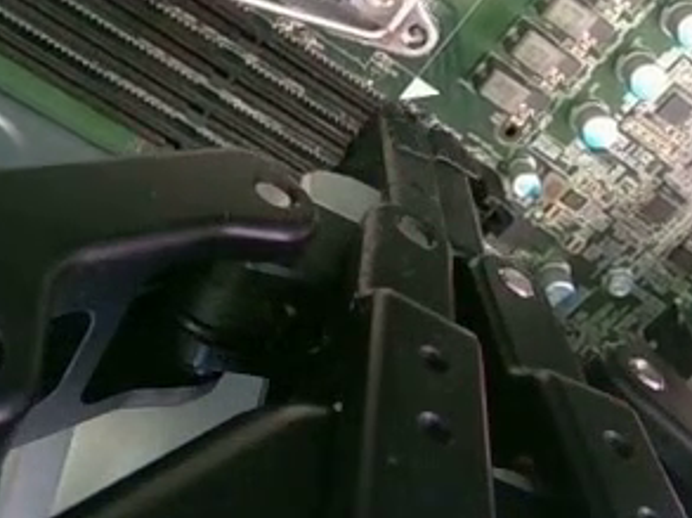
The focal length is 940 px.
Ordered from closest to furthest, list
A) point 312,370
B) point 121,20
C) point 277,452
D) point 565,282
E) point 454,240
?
point 277,452, point 312,370, point 454,240, point 121,20, point 565,282

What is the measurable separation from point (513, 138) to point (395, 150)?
0.254ft

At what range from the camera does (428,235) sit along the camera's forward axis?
0.122m

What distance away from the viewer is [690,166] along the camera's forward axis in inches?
8.62

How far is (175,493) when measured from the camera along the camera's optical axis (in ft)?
0.238

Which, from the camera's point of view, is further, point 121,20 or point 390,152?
point 121,20

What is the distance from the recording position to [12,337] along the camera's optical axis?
73mm

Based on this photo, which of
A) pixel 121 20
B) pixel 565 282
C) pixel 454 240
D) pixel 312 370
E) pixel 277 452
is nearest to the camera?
pixel 277 452

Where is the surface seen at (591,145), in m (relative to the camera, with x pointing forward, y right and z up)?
(0.205, 0.054, 0.025)

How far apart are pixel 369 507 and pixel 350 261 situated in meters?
0.048

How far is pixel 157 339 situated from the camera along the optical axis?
0.347ft

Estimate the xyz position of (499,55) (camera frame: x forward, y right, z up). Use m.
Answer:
(0.202, 0.033, 0.044)

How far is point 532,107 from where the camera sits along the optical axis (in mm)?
208

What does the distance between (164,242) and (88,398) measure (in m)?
0.020

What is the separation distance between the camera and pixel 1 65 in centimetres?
19.9

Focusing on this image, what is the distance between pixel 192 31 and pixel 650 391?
0.125 metres

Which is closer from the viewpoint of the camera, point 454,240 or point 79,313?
point 79,313

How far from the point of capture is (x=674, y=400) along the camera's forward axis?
114 millimetres

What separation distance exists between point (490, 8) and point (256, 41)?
0.050 meters

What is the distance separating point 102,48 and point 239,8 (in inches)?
1.21

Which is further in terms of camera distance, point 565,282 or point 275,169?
point 565,282

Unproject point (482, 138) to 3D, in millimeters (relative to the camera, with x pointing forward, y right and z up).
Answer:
(214, 31, 28)

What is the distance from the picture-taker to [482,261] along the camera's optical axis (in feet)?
0.413
